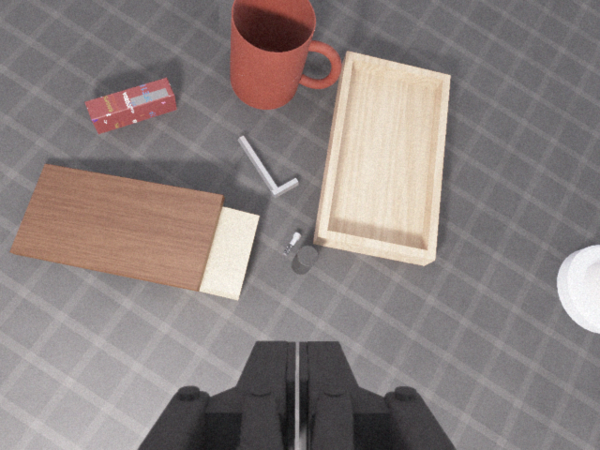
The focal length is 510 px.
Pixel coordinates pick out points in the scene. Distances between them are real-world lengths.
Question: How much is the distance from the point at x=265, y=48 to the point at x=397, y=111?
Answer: 15.9 cm

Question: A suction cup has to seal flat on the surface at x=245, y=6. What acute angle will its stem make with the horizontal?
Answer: 0 degrees

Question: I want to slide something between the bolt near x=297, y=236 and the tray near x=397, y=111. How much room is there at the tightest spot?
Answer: 1.3 cm

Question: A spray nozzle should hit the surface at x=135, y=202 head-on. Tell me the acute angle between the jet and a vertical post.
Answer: 13 degrees

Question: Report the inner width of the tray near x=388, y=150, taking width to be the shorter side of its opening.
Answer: 10.0 cm

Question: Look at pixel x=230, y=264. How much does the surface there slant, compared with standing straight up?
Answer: 90 degrees

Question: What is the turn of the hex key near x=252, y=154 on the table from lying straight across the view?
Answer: 57 degrees

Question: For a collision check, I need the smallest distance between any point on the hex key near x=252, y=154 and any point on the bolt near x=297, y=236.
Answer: 4.0 cm

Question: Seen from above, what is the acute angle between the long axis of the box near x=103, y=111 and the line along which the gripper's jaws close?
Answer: 24 degrees

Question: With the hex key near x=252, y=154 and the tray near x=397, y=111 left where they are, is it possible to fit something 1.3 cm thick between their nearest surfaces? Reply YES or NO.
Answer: YES

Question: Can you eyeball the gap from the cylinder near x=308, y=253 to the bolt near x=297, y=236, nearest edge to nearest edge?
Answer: 0.7 cm

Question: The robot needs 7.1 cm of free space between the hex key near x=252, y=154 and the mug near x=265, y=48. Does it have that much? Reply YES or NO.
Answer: NO

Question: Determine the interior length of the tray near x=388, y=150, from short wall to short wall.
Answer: 19.3 cm

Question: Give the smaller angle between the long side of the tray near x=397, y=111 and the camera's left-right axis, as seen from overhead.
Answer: 81 degrees

